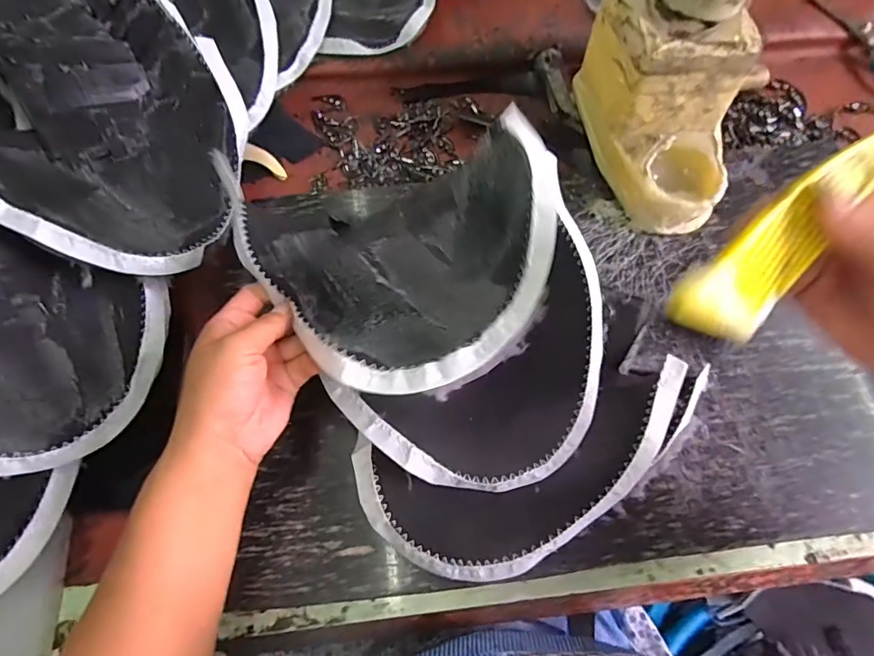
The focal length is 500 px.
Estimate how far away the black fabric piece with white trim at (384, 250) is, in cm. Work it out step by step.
Opposite edges: (232, 241), (556, 241)
Real span ~ 22.1 cm
Span in the image = 556 - 232 = 324 px
Depth = focal length * real span / span in the image = 500 * 22.1 / 324 = 34.1 cm
